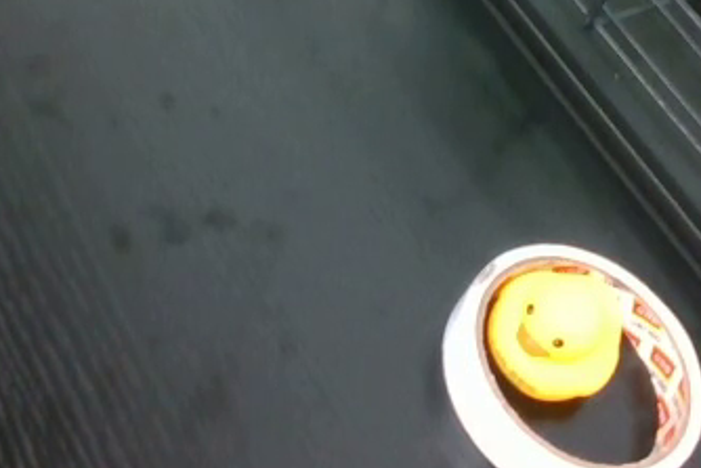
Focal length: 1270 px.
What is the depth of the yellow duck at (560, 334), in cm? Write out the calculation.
Actual size ≈ 4.8 cm
Edges: (487, 334), (620, 334)
Size in the image = 620 - 487 = 133 px
Distance = focal length × actual size / size in the image = 1270 × 4.8 / 133 = 45.8 cm
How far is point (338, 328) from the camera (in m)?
0.446
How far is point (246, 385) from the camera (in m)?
0.421
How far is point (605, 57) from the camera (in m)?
0.567
